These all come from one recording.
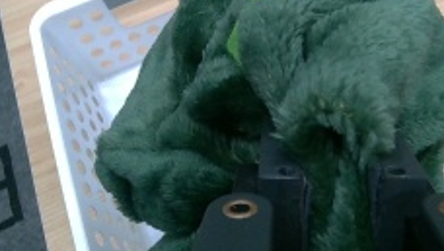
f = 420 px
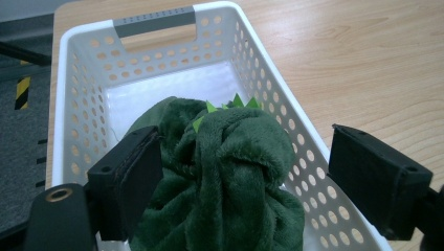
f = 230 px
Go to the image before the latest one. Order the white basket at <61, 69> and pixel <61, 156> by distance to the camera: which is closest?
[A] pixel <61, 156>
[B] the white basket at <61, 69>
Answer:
[A]
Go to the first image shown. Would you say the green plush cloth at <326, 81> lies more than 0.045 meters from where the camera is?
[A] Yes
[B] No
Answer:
[A]
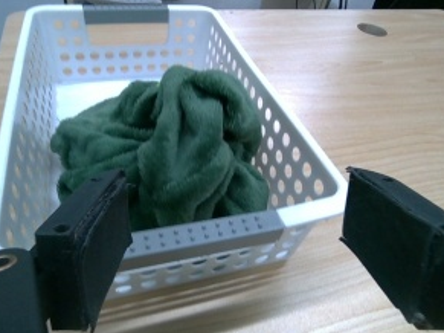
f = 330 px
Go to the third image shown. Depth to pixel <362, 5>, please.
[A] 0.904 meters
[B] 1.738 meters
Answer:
[B]
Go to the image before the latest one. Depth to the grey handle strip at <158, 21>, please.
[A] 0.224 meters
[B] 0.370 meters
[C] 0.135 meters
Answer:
[A]
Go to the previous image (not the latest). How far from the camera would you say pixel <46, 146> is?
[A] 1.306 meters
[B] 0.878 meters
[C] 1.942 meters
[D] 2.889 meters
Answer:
[B]
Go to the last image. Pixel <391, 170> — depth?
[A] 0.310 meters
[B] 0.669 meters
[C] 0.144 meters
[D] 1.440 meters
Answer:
[A]
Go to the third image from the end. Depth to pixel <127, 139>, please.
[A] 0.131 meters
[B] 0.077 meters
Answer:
[A]
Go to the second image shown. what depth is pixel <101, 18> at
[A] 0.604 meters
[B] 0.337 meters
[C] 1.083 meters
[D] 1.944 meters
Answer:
[B]
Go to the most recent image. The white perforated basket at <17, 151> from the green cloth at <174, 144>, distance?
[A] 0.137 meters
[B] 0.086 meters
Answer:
[B]
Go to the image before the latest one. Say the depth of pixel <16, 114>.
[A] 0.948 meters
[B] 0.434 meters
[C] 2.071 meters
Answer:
[A]
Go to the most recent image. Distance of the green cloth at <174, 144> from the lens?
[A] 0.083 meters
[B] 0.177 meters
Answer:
[B]
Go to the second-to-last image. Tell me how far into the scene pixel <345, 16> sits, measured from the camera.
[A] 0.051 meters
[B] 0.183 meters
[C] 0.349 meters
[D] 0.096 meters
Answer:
[C]
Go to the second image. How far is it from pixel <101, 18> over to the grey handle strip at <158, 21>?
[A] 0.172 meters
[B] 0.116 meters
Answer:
[A]
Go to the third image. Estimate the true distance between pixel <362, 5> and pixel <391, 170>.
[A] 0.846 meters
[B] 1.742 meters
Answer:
[B]
